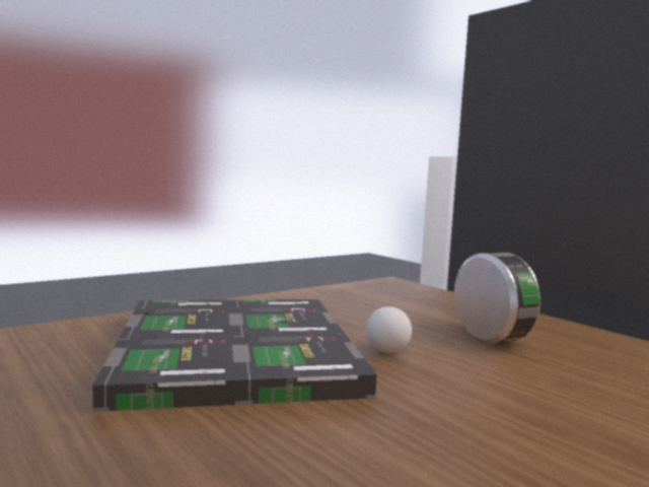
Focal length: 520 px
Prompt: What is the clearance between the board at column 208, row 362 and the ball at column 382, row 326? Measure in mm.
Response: 19 millimetres

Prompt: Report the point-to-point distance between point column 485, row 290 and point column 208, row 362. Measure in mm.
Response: 263 millimetres

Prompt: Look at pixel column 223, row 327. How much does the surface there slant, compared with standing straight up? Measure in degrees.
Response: 90 degrees

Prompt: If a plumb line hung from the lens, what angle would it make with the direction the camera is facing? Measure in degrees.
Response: 82 degrees

